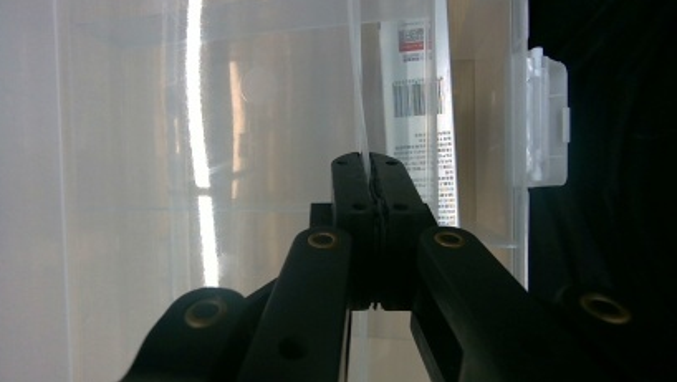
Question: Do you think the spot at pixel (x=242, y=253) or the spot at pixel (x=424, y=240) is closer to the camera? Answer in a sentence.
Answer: Out of the spot at pixel (x=242, y=253) and the spot at pixel (x=424, y=240), closest to the camera is the spot at pixel (x=424, y=240).

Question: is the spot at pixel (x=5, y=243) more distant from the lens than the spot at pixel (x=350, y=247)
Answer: Yes.

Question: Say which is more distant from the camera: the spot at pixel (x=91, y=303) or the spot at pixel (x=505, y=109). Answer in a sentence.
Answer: Between the spot at pixel (x=505, y=109) and the spot at pixel (x=91, y=303), the one that lies farther from the camera is the spot at pixel (x=91, y=303).

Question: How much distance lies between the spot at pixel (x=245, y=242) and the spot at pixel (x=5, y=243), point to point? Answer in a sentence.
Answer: distance from the spot at pixel (x=245, y=242) to the spot at pixel (x=5, y=243) is roughly 11.4 inches

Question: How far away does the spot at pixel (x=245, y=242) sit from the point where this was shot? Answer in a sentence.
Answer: The image puts the spot at pixel (x=245, y=242) at a depth of 9.9 inches.

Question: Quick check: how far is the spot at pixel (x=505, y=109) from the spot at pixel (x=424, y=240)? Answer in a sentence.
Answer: The spot at pixel (x=505, y=109) and the spot at pixel (x=424, y=240) sit about 5.2 inches from each other.

